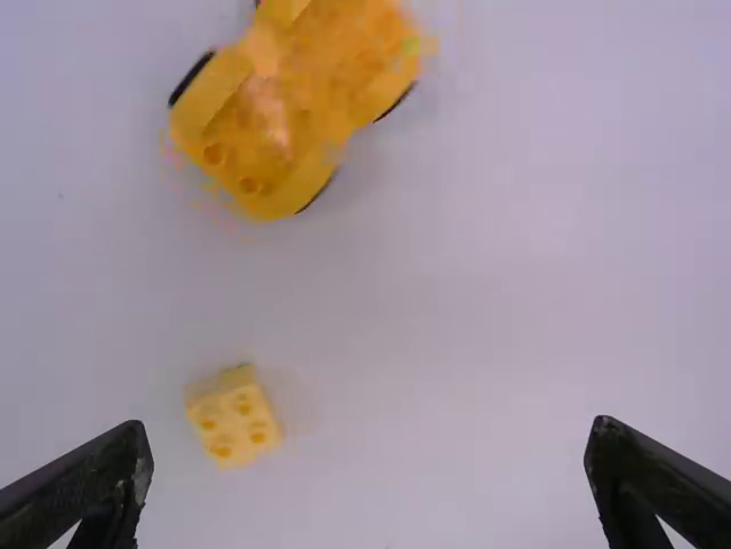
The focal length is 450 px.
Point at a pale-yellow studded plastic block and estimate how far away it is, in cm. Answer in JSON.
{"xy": [233, 420], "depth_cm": 19.8}
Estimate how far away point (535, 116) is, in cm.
21.8
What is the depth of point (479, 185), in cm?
22.1
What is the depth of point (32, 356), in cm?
18.4
